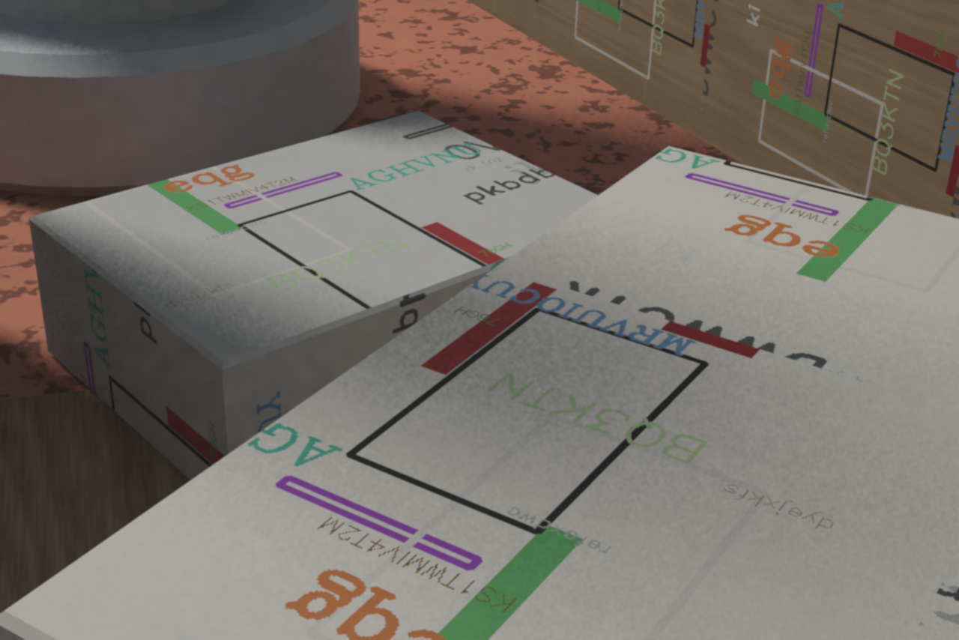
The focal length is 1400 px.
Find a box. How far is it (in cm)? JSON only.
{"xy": [276, 272], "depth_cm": 23.9}
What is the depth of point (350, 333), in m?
0.227
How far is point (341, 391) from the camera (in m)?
0.140
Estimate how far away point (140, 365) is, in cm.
23.7
